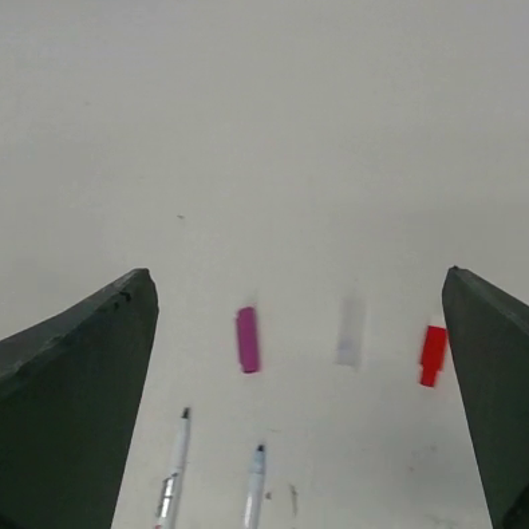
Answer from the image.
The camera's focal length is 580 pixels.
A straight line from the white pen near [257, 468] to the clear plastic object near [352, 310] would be 11.1 centimetres long.
